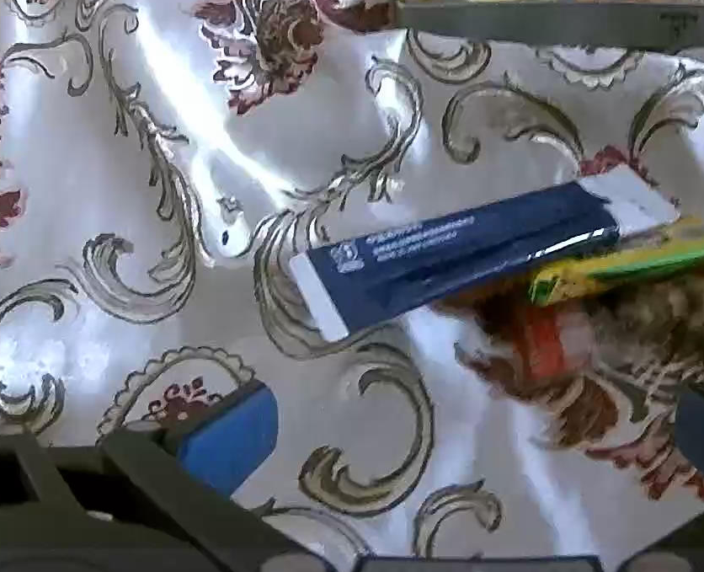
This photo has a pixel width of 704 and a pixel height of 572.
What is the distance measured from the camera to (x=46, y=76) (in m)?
0.333

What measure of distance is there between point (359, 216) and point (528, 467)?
0.516 ft

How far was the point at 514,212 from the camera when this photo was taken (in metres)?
0.258

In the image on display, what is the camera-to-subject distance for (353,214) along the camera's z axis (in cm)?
31.5

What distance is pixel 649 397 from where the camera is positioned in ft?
0.719

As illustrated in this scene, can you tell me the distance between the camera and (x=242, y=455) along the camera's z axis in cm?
12.8

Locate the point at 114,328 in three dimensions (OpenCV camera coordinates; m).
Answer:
(-0.105, 0.020, 0.259)

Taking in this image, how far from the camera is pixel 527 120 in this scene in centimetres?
29.6

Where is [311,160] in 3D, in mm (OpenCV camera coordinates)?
(-22, -65, 324)

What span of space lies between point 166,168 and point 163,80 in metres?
0.054

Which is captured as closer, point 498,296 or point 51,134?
point 498,296

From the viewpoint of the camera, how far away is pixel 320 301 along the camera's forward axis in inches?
9.05

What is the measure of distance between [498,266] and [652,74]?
0.131 m

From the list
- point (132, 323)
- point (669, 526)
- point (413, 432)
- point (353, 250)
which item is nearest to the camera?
point (669, 526)

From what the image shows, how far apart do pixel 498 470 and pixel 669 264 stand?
0.115 metres

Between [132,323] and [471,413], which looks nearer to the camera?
[471,413]

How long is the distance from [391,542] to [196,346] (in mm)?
123

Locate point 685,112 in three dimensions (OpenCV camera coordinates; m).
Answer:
(0.162, -0.085, 0.266)

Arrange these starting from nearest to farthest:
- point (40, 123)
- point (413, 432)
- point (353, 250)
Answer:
point (413, 432), point (353, 250), point (40, 123)

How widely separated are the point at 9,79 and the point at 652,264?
1.186ft

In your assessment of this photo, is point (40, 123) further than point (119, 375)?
Yes

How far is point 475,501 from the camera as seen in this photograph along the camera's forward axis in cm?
19.7

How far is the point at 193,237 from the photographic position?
28.5 cm
